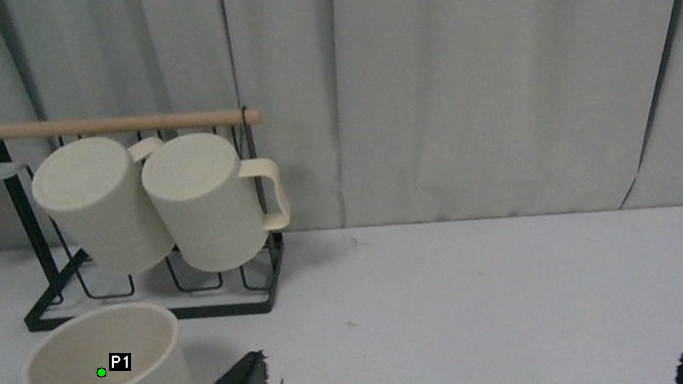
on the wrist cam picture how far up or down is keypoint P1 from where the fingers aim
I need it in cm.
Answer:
21.9 cm down
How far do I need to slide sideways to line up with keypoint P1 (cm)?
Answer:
23.0 cm left
